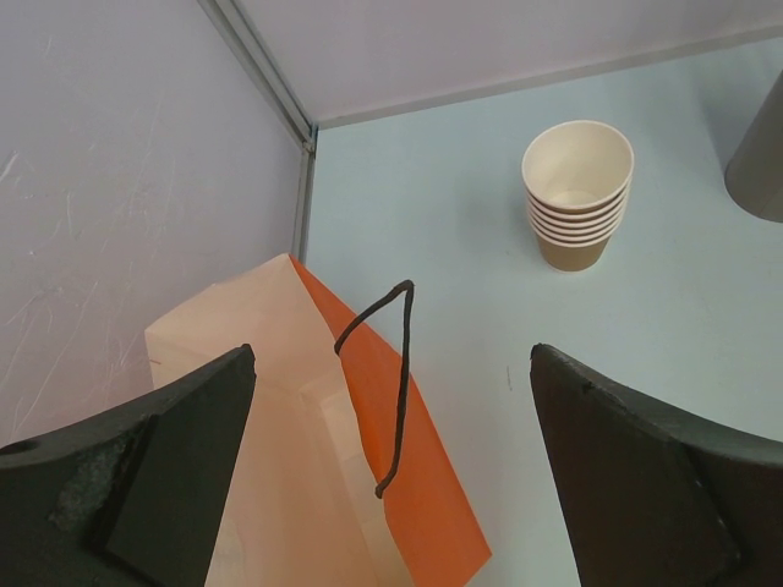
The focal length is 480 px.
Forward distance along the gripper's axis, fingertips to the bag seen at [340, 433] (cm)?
13.3
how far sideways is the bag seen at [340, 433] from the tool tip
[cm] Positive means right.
-5.7
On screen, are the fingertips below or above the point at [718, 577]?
above
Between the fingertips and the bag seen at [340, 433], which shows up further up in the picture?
the fingertips
